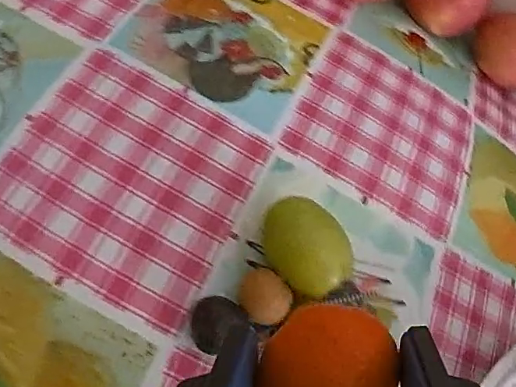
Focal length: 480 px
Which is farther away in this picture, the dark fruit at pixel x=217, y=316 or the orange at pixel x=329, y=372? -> The dark fruit lies farther out.
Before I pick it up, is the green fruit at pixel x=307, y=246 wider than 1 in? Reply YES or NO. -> YES
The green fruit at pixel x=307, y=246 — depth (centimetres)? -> Close to 22 cm.
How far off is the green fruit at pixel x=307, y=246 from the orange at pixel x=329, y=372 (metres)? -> It's about 0.12 m.
